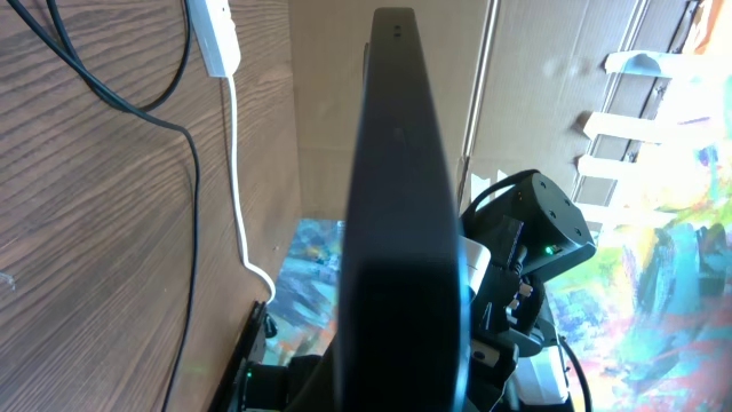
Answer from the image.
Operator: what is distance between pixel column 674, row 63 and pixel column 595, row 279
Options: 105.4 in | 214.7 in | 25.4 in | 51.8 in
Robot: 25.4 in
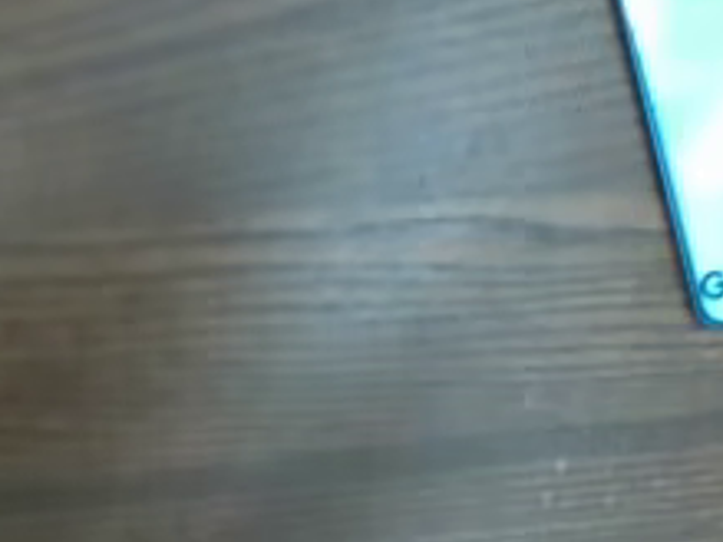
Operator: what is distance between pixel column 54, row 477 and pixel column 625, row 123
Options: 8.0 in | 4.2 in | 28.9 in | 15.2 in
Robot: 8.0 in
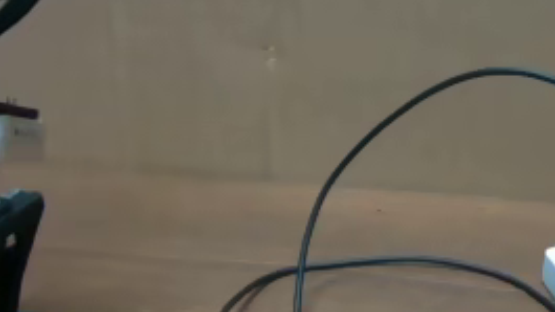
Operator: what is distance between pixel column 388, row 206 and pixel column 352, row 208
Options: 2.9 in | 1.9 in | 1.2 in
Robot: 1.2 in
